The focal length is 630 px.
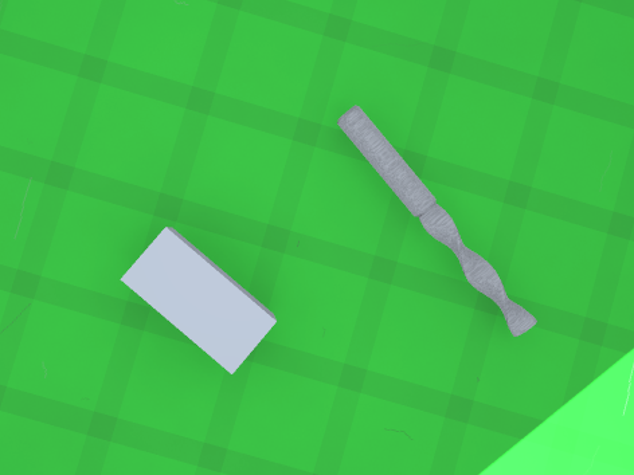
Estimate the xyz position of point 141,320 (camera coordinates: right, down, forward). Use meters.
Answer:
(-0.072, 0.034, 0.256)

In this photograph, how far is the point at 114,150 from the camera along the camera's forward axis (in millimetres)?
255

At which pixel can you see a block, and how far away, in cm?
(199,299), 23.6 cm

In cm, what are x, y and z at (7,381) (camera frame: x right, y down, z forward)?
(-12.5, 5.8, 25.0)

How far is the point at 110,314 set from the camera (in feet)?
0.835

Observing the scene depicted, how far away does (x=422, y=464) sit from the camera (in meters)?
0.270

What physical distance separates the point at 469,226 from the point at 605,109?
77 millimetres

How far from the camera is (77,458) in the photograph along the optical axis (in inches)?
9.97

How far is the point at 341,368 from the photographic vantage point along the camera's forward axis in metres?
0.266

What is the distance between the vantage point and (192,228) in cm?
25.8

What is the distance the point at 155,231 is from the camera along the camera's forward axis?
0.842 ft

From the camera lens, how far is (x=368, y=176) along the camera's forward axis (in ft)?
0.876

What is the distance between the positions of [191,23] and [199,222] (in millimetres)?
83
